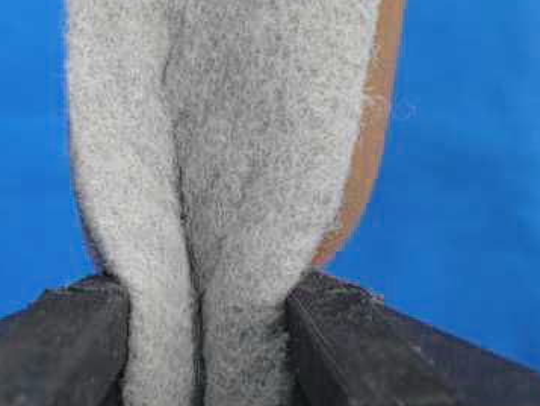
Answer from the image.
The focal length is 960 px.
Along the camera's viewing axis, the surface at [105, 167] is 13.4 centimeters out.
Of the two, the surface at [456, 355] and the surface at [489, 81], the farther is the surface at [489, 81].
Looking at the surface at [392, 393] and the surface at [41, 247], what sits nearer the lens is the surface at [392, 393].
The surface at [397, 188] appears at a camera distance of 32.5 centimeters.
